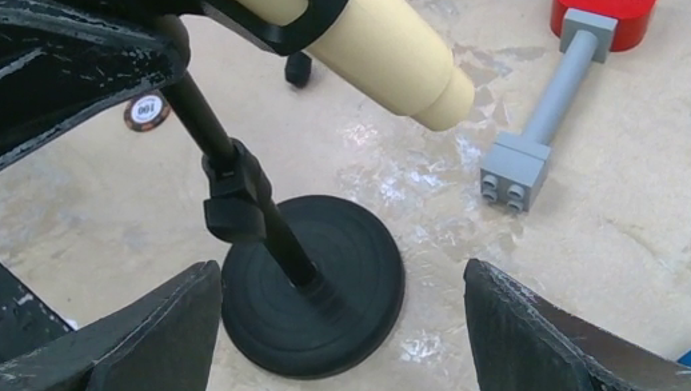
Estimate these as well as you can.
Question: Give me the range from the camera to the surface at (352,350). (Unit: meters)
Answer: About 0.321 m.

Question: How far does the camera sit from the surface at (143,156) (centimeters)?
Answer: About 43.9 cm from the camera.

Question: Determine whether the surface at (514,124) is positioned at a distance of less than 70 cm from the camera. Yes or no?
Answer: yes

